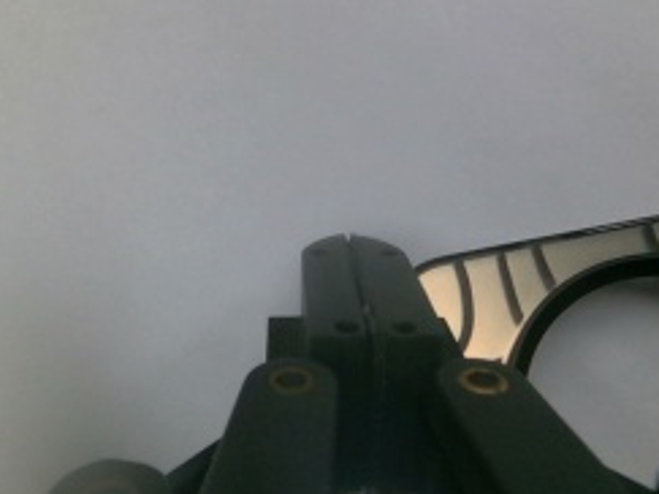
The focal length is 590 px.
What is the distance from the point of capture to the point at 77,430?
0.109 metres

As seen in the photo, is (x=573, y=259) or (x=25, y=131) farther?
(x=25, y=131)

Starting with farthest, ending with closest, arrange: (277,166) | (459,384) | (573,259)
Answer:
1. (277,166)
2. (573,259)
3. (459,384)

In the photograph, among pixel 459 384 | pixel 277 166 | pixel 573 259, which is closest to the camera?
pixel 459 384

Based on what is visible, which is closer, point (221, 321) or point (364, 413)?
point (364, 413)

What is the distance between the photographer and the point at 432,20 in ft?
0.463

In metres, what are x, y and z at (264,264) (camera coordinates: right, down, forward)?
(-0.013, 0.004, 0.119)

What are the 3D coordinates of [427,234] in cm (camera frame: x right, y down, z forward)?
(1.9, -0.2, 11.4)

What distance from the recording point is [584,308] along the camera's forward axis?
0.095m

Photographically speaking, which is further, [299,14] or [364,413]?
[299,14]

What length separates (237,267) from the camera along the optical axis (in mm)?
120

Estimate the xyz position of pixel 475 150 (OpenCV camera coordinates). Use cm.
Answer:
(3.0, -2.0, 12.5)

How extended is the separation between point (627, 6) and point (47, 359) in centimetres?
14.8

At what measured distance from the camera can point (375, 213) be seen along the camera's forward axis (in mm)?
122

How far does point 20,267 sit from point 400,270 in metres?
0.085

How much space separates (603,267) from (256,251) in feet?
0.213

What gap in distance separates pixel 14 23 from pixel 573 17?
5.62 inches

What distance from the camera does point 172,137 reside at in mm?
135

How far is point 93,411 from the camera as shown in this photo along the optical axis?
0.110 meters

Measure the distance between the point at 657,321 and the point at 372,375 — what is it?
0.187 ft

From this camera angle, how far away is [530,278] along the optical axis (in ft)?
0.309

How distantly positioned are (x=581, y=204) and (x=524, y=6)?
0.173 ft

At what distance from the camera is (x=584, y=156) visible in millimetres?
123
